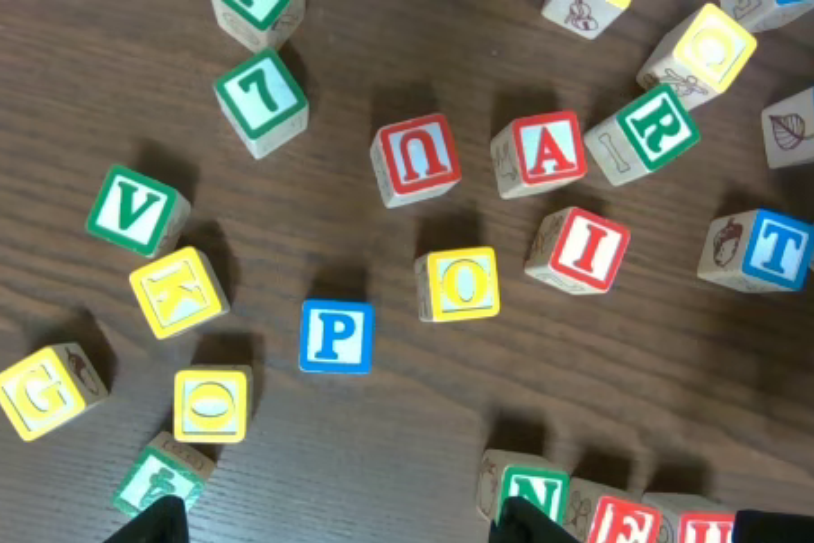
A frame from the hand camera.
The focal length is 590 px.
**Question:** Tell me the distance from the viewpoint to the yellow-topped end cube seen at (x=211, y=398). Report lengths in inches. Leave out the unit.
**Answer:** 9.6

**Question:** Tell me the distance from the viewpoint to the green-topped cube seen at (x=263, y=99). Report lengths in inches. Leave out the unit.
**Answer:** 9.5

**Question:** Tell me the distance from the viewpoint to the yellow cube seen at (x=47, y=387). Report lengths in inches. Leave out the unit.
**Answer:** 9.4

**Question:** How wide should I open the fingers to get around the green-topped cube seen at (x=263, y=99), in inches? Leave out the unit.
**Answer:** 1.2

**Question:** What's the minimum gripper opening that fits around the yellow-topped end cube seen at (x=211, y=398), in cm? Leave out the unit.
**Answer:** 3.1

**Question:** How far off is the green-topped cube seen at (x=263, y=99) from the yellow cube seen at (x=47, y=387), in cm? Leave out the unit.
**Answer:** 14.8

